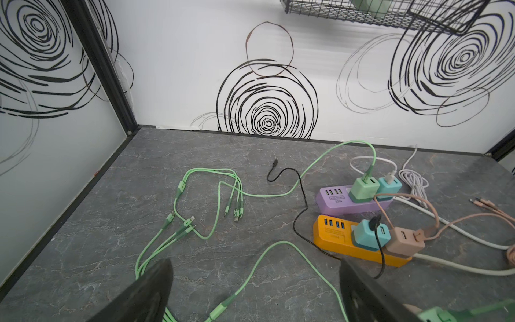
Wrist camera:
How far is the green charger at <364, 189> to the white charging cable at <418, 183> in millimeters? ~218mm
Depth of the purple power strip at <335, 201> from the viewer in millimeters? ~373mm
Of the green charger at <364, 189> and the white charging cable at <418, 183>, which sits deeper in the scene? the white charging cable
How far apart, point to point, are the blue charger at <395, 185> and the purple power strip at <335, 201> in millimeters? ~118mm
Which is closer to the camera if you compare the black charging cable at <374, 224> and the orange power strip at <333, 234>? the black charging cable
